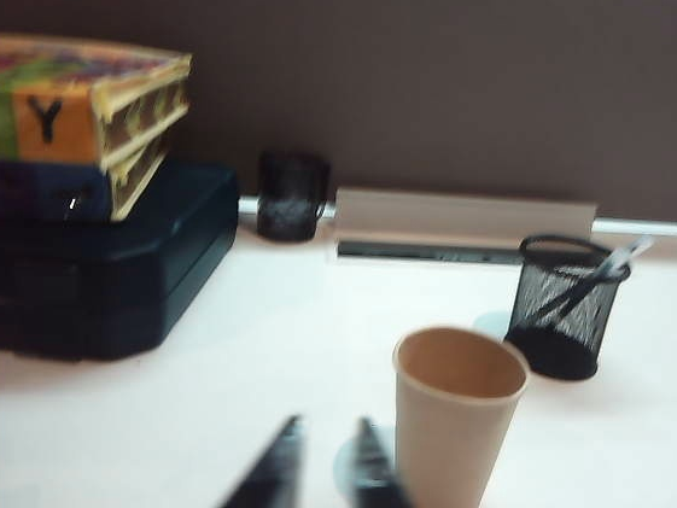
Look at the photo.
**Question:** The paper cup at x=457, y=410 within 300 mm of the fingers' ends? Write 1 for yes and 0 for no.
**Answer:** 1

